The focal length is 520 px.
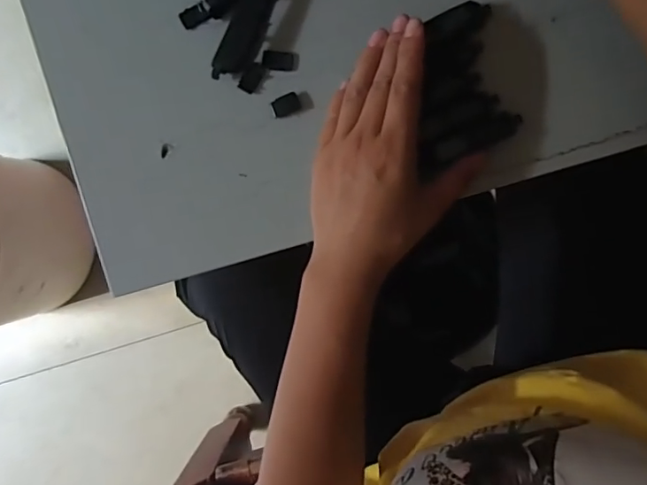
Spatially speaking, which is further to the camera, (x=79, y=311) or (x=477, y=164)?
(x=79, y=311)

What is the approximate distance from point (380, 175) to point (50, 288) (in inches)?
29.64

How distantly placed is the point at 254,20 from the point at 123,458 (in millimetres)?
1030

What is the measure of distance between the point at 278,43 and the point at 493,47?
0.145 meters

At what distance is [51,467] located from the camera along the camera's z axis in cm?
111.1

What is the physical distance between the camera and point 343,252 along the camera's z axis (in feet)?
1.067

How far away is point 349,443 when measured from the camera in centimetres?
32.6

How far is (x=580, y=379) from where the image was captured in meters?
0.331

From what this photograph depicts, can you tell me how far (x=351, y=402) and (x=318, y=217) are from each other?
12.2 centimetres

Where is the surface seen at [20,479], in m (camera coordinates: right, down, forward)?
(-0.639, 0.500, 1.093)

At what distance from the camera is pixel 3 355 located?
109.4cm

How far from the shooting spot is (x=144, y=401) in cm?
105.4

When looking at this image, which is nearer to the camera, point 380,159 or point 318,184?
point 380,159

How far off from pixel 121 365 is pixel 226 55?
0.849m

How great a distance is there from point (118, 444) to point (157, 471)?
0.115 meters

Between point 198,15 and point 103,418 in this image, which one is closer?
point 198,15

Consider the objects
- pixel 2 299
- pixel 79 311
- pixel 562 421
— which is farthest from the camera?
pixel 79 311

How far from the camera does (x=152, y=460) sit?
1066 millimetres

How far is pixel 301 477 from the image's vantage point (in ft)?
1.038

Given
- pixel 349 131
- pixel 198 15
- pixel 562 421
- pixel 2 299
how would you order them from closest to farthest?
pixel 562 421
pixel 349 131
pixel 198 15
pixel 2 299

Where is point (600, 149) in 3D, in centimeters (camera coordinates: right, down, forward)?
(18.4, -6.2, 34.5)

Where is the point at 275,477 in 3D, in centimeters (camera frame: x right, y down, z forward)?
(-3.0, 14.6, 32.1)

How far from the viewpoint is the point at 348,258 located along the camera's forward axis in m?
0.323
